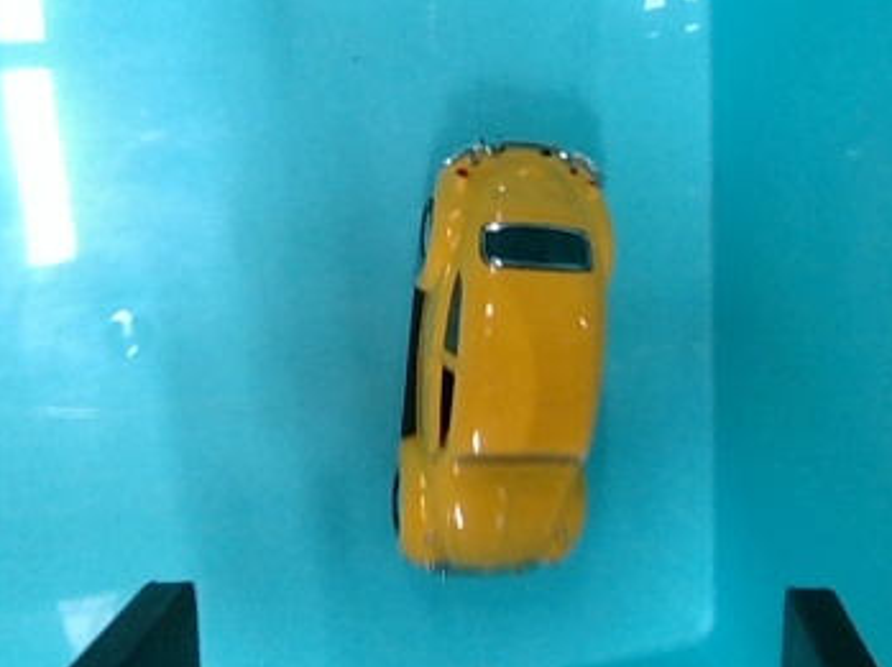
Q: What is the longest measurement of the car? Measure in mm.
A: about 103 mm
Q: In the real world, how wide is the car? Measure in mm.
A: about 48 mm
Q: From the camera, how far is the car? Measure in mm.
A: about 224 mm
